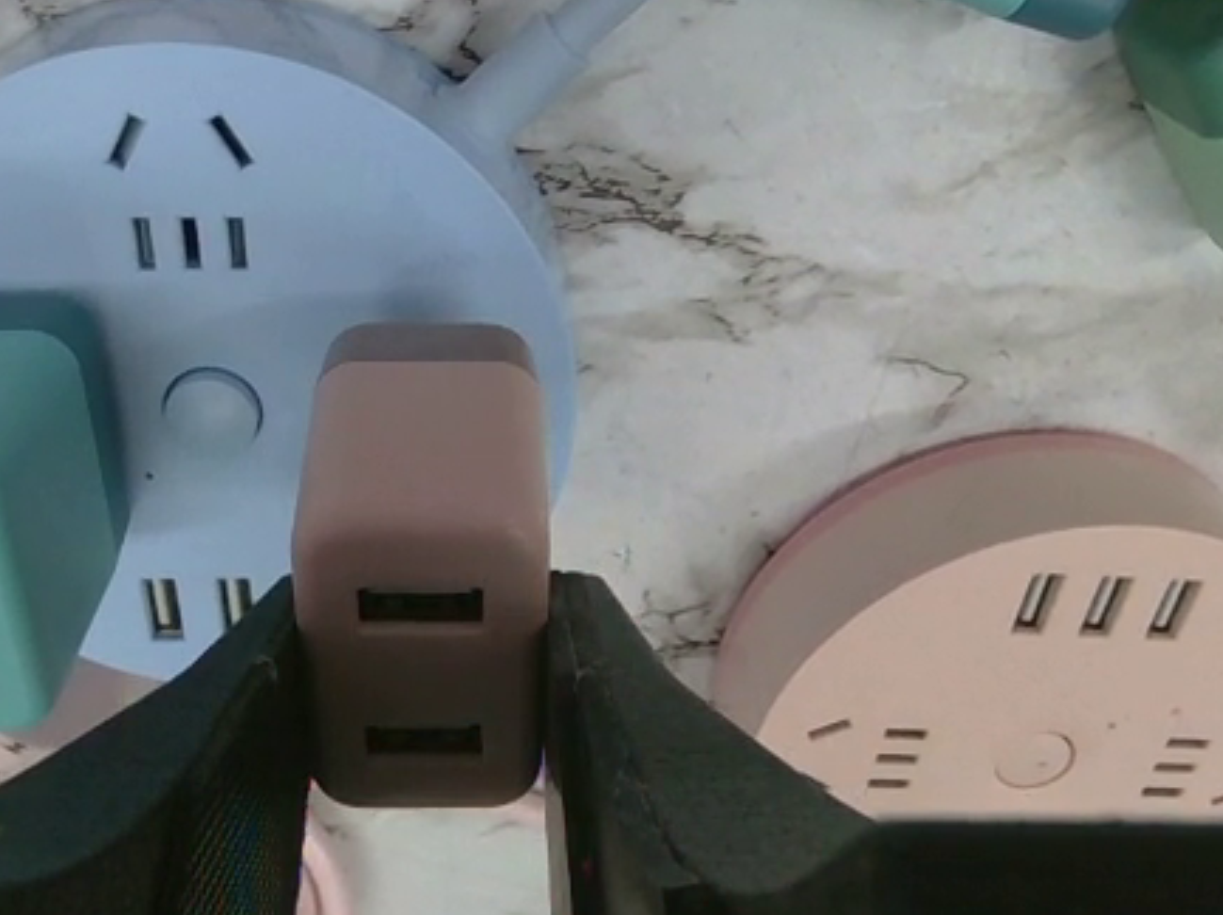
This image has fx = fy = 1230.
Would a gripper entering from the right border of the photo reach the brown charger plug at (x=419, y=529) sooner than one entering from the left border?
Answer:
No
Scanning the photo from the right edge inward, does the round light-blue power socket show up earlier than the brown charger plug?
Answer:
No
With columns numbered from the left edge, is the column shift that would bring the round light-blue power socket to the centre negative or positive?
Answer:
Positive
